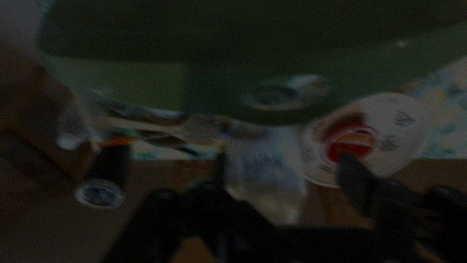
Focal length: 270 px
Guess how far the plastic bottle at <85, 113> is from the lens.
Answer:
50 centimetres
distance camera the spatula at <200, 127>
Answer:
61 centimetres
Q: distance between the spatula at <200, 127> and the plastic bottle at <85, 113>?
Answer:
23 centimetres
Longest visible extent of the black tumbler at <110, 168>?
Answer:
15 centimetres
